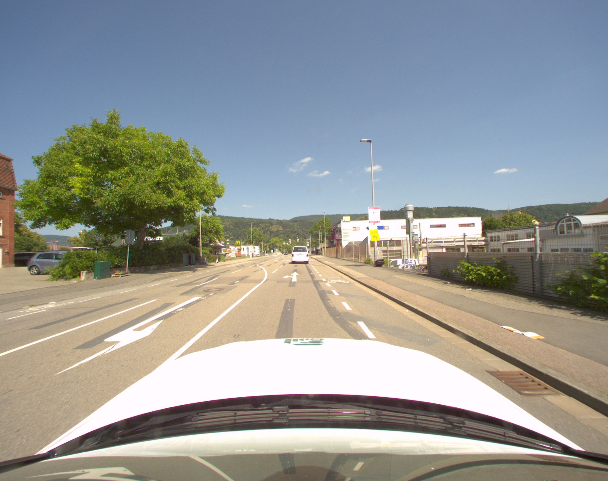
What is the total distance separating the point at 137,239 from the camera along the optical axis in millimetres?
20250

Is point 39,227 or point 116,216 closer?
point 116,216

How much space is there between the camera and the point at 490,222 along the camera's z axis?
64.1 meters

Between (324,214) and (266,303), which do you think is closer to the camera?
(266,303)

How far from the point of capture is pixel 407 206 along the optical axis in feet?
126

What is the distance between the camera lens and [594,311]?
186 inches

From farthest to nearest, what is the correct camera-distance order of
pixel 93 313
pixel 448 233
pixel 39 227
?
pixel 448 233 → pixel 39 227 → pixel 93 313

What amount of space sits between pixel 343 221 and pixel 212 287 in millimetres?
55698

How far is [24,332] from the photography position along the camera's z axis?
5.35m

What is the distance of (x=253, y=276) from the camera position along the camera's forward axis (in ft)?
50.2

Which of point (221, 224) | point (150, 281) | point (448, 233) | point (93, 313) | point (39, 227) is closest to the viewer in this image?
point (93, 313)

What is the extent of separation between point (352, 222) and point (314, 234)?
1270 cm

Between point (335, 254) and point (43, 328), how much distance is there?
111 ft

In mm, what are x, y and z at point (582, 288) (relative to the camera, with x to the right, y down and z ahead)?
(5722, 972, 5069)

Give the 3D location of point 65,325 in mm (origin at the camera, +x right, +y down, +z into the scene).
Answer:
(-5717, 1998, 5710)

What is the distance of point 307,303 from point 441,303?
11.7 ft

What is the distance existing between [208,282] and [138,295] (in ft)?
11.9

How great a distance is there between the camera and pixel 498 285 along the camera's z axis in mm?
7120

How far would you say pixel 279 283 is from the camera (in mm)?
11781

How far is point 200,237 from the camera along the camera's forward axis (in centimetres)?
3296

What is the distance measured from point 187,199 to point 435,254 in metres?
16.3

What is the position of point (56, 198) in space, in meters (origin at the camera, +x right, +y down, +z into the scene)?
(-15.81, -2.67, 15.37)

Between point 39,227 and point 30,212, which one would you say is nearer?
point 30,212
